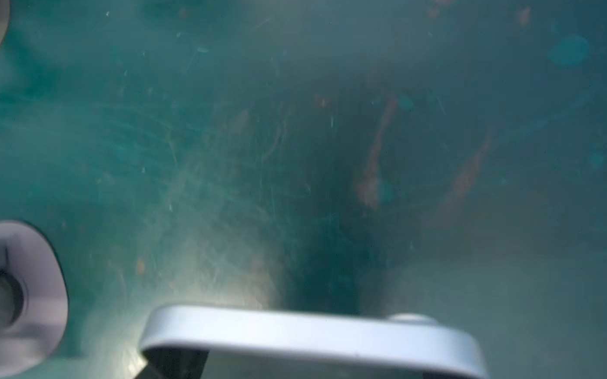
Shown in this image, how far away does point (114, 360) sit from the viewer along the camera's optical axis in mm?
171

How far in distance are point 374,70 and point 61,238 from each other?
20.3 cm

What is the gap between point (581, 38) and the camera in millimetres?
148

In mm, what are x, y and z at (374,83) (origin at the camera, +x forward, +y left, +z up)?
(157, -38, 54)

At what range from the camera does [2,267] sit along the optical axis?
17.4 centimetres

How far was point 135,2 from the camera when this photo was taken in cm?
16.8

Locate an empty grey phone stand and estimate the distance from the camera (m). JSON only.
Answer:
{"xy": [2, 295], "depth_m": 0.170}

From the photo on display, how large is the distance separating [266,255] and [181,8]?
14.2 cm

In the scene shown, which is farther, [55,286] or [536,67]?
[55,286]

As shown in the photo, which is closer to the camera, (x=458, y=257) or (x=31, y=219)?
(x=458, y=257)

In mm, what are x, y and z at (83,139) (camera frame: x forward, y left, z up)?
(172, 132, 28)

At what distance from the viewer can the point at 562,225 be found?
0.151 metres

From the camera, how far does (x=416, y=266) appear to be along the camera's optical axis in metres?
0.156

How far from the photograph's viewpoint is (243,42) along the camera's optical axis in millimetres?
163

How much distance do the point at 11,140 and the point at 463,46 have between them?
0.882 feet

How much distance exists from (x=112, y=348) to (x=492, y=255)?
0.215 meters

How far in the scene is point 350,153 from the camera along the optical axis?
158 mm
